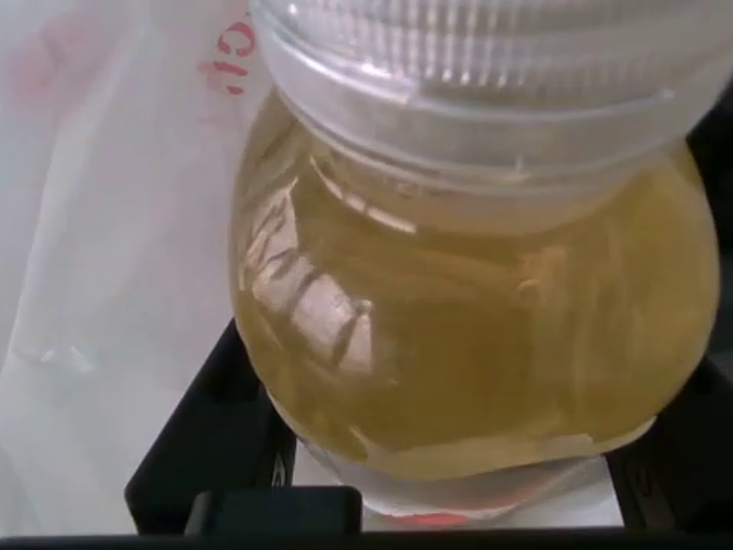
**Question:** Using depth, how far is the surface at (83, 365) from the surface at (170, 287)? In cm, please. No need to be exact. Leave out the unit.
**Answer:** 3

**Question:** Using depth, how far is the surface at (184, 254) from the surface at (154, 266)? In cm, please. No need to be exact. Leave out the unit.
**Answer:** 1

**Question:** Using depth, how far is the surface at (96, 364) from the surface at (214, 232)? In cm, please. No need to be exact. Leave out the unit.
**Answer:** 5

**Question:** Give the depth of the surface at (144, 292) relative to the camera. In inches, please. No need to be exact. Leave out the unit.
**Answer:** 6

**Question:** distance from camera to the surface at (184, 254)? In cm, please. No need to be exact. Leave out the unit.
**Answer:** 16

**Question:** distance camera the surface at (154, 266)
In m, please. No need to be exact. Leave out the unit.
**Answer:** 0.15

